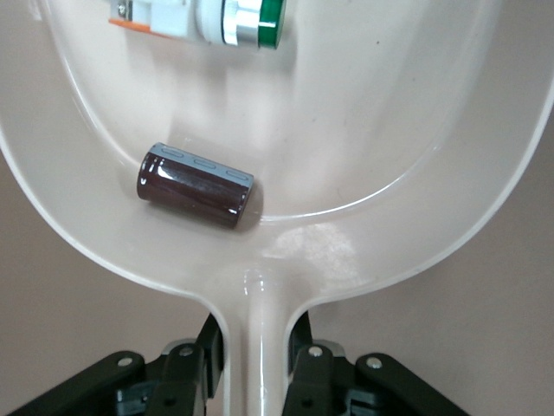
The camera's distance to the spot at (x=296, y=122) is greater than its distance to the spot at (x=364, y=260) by 1 inch.
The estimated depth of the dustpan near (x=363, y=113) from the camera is 7 inches.
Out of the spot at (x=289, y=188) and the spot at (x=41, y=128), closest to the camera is the spot at (x=41, y=128).
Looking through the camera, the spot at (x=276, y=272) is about 6 inches away.
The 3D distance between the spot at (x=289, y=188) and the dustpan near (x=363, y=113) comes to 2 inches.
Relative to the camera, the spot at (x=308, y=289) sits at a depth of 6 inches.
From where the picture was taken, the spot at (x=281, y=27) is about 6 inches away.
